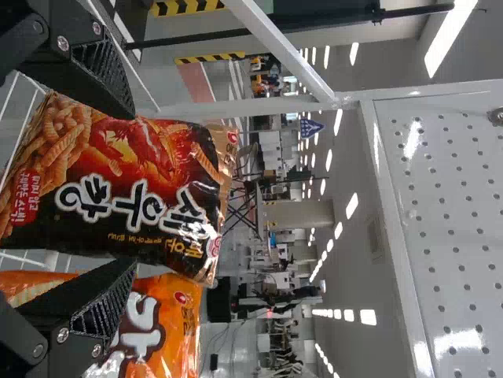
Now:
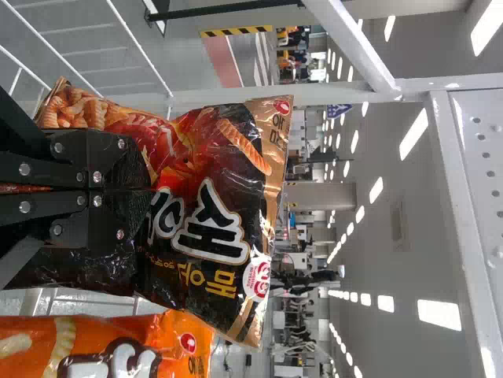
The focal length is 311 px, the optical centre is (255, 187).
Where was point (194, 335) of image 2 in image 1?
[184, 293]
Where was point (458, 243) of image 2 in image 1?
[382, 210]
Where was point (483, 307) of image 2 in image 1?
[400, 253]
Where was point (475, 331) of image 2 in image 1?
[394, 270]
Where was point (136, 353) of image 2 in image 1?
[142, 299]
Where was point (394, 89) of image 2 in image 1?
[333, 99]
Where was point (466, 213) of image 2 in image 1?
[387, 187]
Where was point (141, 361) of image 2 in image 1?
[146, 304]
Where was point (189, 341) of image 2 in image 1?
[181, 297]
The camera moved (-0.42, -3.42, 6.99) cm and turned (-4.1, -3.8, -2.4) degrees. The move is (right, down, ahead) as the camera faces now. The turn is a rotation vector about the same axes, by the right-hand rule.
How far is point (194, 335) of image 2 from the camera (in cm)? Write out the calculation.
Same point in image 1: (184, 293)
Lens distortion: small
Without the rotation = (184, 293) rotated by (4.1, 3.8, 2.4) degrees = (203, 265)
Disparity in y = 265 − 335 = -70 px
Pixels from centre = 265 − 187 = 78 px
Depth = (focal length × move down − pixels from centre × move ahead) / disparity = (311 × (-3.42) − 78 × 6.99) / (-70) = (-1063.62 − 545.22) / (-70) = -1608.84 / (-70) = 23.0 cm
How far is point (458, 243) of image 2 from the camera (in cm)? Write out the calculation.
Same point in image 1: (382, 210)
Lens distortion: small
Without the rotation = (382, 210) rotated by (4.1, 3.8, 2.4) degrees = (406, 194)
Disparity in x = 406 − 458 = -52 px
Pixels from centre = 406 − 255 = 151 px
Depth = (focal length × move right − pixels from centre × move ahead) / disparity = (311 × (-0.42) − 151 × 6.99) / (-52) = (-130.62 − 1055.49) / (-52) = -1186.11 / (-52) = 22.8 cm
